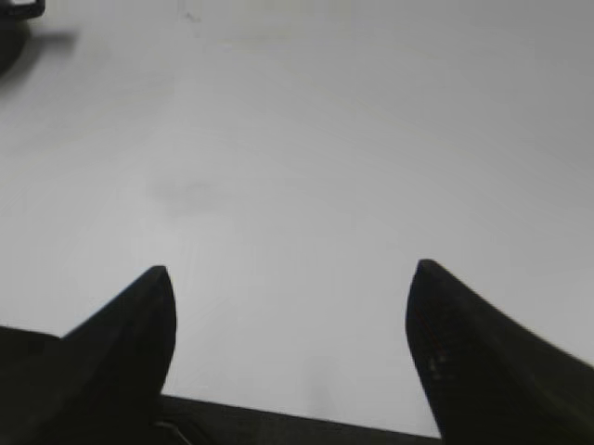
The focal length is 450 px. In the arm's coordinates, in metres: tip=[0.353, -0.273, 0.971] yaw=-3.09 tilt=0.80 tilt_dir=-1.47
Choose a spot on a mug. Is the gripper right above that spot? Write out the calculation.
Mug: pixel (14, 28)
Where the gripper would land: (306, 350)
Offset right in the picture ≈ -0.218 m
Offset up in the picture ≈ 0.240 m
Picture right, in the arm's axes = (cos(yaw), sin(yaw)) = (cos(-3.09), sin(-3.09)) = (-0.999, -0.052)
Picture up, in the arm's axes = (-sin(yaw), cos(yaw)) = (0.052, -0.999)
Move = offset right * picture right + offset up * picture up = -0.218 * (-0.999, -0.052) + 0.240 * (0.052, -0.999) = (0.230, -0.228) m
New position = tip + move = (0.353, -0.273) + (0.230, -0.228) = (0.583, -0.501) m
Length of the move = sqrt(0.230^2 + (-0.228)^2) = 0.324 m
Lined up (within 0.02 m)? 0.324 >= 0.02, so no
